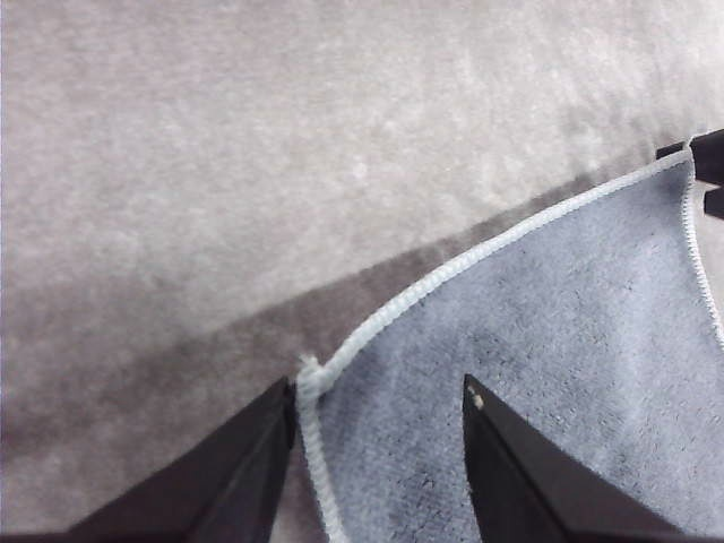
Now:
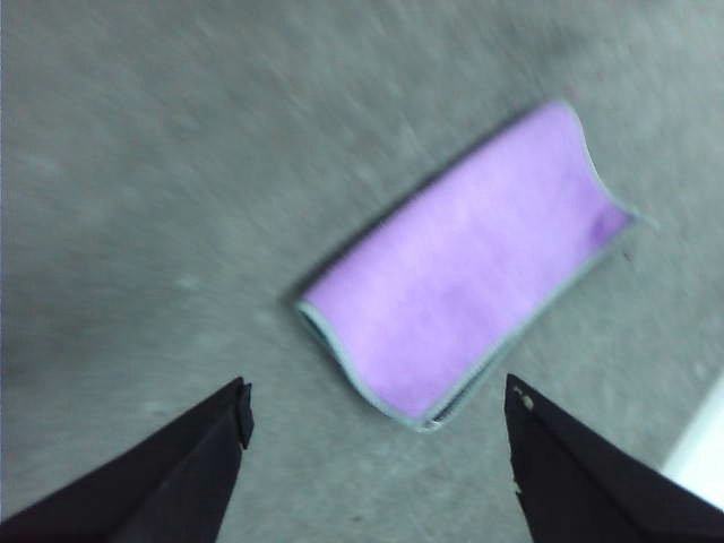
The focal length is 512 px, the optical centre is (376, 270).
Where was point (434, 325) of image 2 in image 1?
out of view
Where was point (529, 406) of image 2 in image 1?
on the gripper
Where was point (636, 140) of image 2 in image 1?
out of view
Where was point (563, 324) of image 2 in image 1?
out of view
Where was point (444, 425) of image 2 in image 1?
out of view
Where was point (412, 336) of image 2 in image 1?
out of view
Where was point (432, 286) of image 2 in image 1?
out of view
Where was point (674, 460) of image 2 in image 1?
out of view
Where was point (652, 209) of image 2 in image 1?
out of view
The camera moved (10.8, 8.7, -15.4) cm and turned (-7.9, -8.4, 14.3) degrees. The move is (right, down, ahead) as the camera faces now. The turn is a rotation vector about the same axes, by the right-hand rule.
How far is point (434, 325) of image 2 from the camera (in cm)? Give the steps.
In image 1: out of view, so can't triangulate
Depth ≈ 31.9 cm
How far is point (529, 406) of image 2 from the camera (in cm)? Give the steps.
In image 1: it moves with the camera, so can't triangulate
Depth ≈ 11.1 cm
